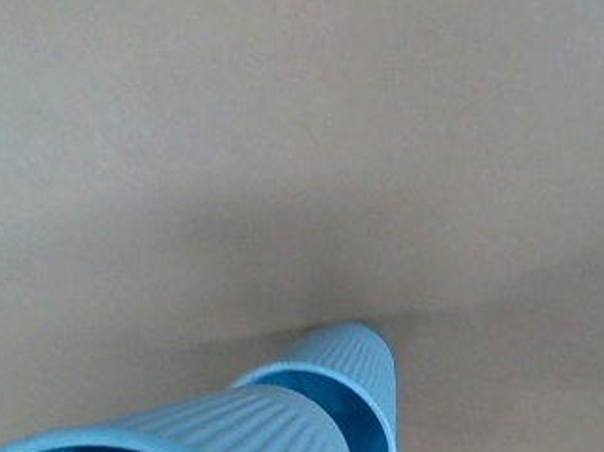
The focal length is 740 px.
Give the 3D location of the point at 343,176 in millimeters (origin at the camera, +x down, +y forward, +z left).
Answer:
(-26, 395, -23)

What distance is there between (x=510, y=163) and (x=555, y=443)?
0.521 feet

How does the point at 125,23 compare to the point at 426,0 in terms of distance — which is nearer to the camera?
the point at 426,0

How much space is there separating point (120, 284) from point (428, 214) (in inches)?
7.31

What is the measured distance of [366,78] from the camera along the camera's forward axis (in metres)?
0.383

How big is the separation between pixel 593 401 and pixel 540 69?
0.179 metres

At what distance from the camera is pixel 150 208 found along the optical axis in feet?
1.403

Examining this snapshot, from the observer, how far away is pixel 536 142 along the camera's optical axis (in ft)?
1.200

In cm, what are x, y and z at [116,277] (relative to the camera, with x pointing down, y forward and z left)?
(3.1, 44.1, 10.7)

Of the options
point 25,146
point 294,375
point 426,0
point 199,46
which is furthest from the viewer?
point 25,146

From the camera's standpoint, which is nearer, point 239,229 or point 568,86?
point 568,86

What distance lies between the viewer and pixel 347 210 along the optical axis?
1.306ft

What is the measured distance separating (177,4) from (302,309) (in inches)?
6.86

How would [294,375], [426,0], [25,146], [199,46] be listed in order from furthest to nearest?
[25,146] → [199,46] → [426,0] → [294,375]

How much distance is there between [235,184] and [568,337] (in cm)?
19.9

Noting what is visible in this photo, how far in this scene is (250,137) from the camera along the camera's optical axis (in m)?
0.405

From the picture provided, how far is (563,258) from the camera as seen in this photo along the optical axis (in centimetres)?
37.1

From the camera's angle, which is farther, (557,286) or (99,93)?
(99,93)

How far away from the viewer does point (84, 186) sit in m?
0.436

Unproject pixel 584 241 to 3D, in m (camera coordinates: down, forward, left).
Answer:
(0.007, 0.367, -0.146)

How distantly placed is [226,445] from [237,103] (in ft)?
0.955

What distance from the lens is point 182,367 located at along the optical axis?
441mm

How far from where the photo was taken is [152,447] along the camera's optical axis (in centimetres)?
12.6
